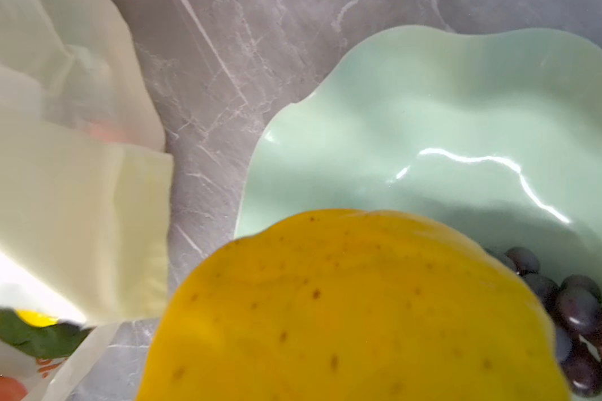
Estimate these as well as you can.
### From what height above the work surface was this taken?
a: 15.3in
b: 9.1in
b

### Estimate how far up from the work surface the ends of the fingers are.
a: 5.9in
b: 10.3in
a

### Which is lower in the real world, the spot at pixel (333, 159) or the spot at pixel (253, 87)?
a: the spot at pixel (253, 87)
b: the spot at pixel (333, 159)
a

